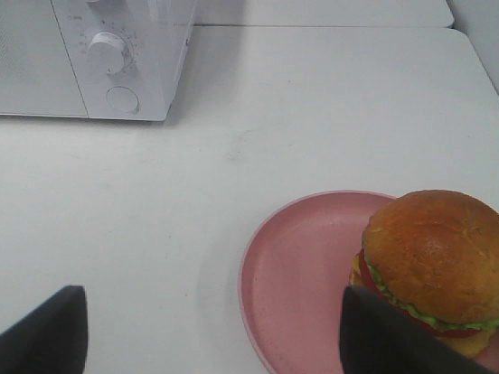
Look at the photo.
Operator: In photo terms, if a rope tied to the burger at x=437, y=258 is pulled rightwards, does the burger at x=437, y=258 move toward the centre or away from the centre?
Robot: away from the centre
Operator: With sorted(objs, key=lambda o: o.x), would the burger at x=437, y=258 appear before or after a detection at the image's centre column?
Robot: after
